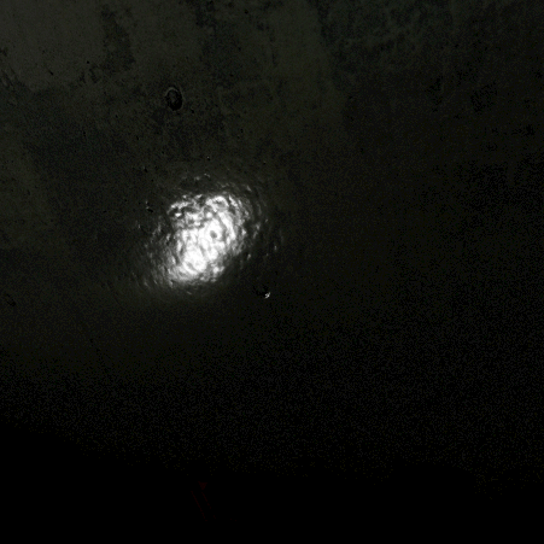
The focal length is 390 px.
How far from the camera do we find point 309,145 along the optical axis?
0.83 meters

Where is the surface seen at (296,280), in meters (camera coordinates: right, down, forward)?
(0.07, 0.02, 0.99)

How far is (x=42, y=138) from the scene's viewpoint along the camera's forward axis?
1.10m

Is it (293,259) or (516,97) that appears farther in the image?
(293,259)

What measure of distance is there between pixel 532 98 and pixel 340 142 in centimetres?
34

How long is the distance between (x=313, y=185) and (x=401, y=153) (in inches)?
7.8

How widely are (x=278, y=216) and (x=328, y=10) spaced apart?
16.1 inches

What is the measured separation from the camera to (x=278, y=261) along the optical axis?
0.99m

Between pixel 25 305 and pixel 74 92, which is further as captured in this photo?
pixel 25 305

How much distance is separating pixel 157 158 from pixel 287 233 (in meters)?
0.37

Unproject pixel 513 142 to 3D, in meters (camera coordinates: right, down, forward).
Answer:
(0.44, -0.24, 0.69)

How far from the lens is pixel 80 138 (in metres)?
1.05

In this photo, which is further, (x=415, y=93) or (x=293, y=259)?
(x=293, y=259)

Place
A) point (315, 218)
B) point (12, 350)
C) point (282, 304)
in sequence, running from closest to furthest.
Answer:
1. point (315, 218)
2. point (282, 304)
3. point (12, 350)

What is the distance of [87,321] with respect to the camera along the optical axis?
139 centimetres

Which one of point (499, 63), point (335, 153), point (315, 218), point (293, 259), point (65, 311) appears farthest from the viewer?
point (65, 311)

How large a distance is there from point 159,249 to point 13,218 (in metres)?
0.53

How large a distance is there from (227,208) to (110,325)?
67 cm

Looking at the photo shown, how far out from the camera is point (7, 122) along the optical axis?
1117 mm

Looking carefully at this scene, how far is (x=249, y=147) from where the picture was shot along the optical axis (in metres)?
0.89

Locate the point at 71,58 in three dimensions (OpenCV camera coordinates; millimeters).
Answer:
(-454, -488, 959)

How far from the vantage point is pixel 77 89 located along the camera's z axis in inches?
39.0

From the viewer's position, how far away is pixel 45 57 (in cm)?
98
